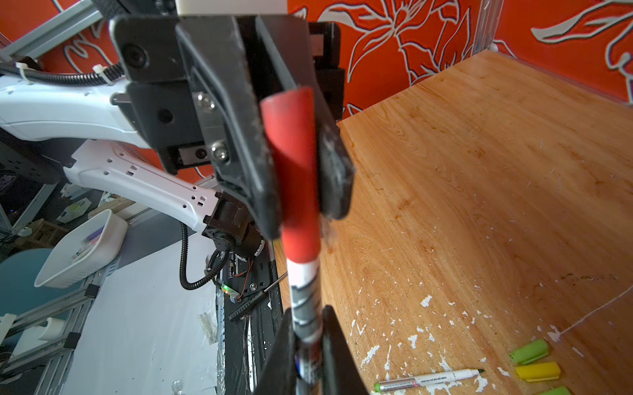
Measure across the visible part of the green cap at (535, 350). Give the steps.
Real size ≈ 4.5 cm
Endpoints: (513, 361), (548, 344)
Size in pixels = √((548 - 513)² + (361 - 344)²) = 39 px
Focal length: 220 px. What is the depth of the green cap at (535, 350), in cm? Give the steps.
Depth = focal length · real size / size in pixels = 220 · 4.5 / 39 = 25.4 cm
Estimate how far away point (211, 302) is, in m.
0.457
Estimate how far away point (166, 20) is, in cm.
8.4
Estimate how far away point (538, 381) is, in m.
0.255
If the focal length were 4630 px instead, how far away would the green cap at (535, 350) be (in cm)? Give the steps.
Depth = focal length · real size / size in pixels = 4630 · 4.5 / 39 = 534.2 cm
